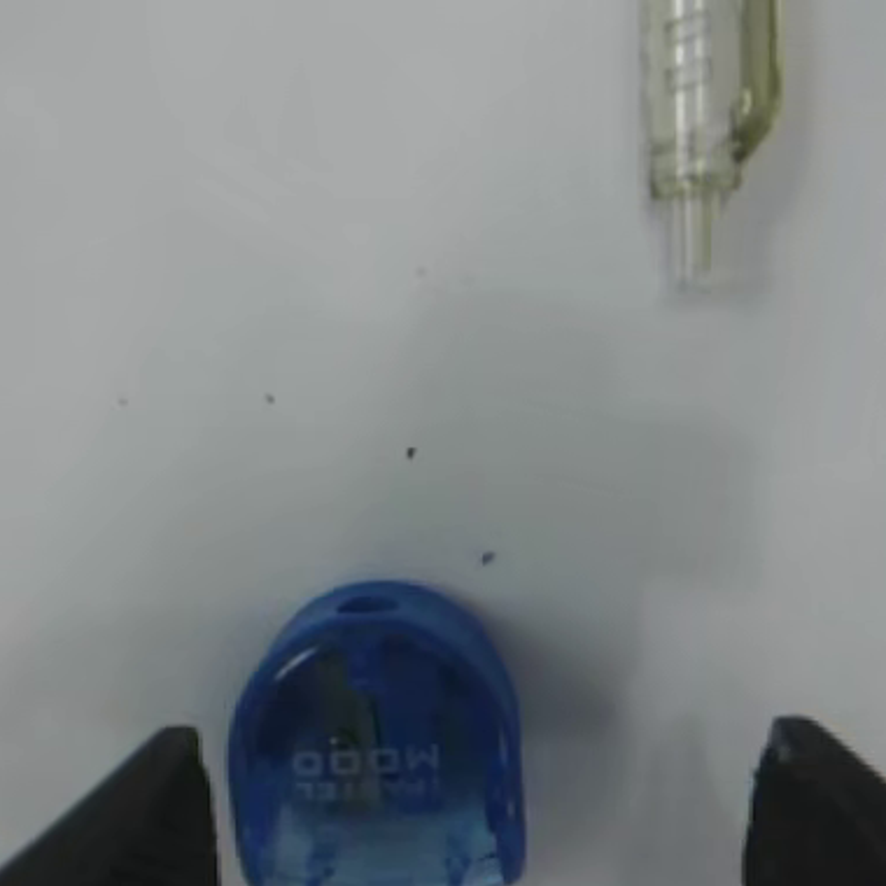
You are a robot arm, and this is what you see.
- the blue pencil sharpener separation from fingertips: 2.1 cm
